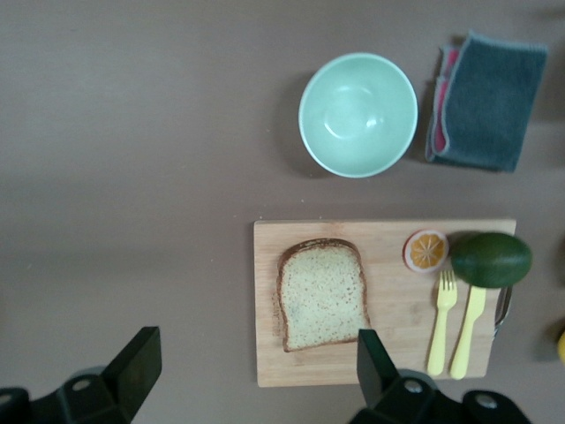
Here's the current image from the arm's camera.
the orange slice near (425, 249) lateral side = Right
the avocado near (490, 260) fingertip range = 12 inches
